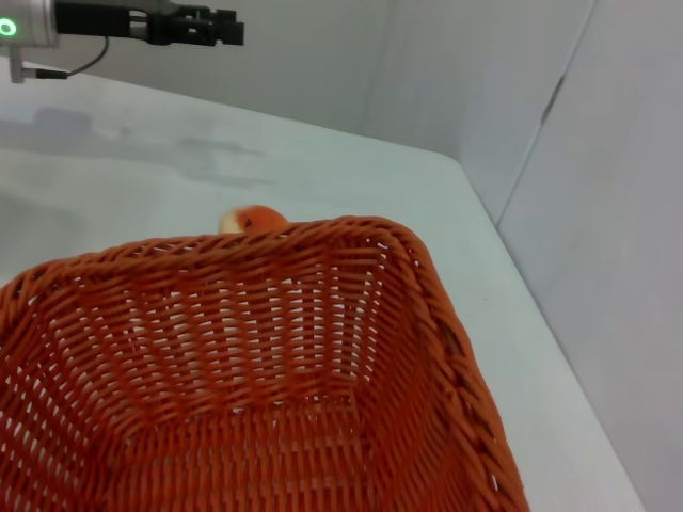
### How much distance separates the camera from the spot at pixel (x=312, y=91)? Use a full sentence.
The spot at pixel (x=312, y=91) lies at roughly 111.4 centimeters from the camera.

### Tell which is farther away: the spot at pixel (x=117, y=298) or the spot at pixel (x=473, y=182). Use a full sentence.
Depth comparison of the spot at pixel (x=117, y=298) and the spot at pixel (x=473, y=182): the farther is the spot at pixel (x=473, y=182).

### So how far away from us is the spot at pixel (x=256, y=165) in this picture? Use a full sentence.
The spot at pixel (x=256, y=165) appears at a camera distance of 72.1 centimeters.

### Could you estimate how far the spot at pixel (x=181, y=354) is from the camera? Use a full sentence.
The spot at pixel (x=181, y=354) lies at roughly 37.3 centimeters from the camera.

